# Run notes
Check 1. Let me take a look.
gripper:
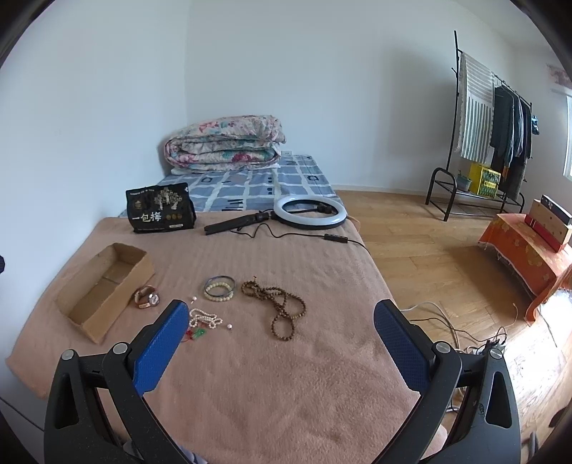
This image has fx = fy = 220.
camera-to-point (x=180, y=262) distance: 52.6 centimetres.
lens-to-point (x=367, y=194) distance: 178.7 centimetres.
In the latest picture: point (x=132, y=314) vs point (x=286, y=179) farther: Point (x=286, y=179).
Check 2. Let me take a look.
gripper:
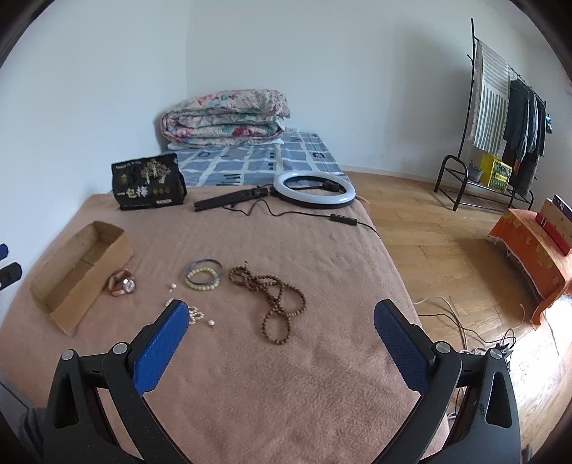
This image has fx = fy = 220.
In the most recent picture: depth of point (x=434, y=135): 142.9 centimetres.
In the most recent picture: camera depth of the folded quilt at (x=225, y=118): 105.1 centimetres.
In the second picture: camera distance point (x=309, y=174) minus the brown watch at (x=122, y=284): 41.8 centimetres.
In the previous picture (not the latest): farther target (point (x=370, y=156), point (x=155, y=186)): Point (x=370, y=156).
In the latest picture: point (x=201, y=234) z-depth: 47.4 centimetres.
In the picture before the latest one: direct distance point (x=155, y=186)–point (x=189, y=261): 27.7 centimetres.
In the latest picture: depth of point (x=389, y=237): 100.2 centimetres.
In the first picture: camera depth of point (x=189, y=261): 53.2 centimetres.
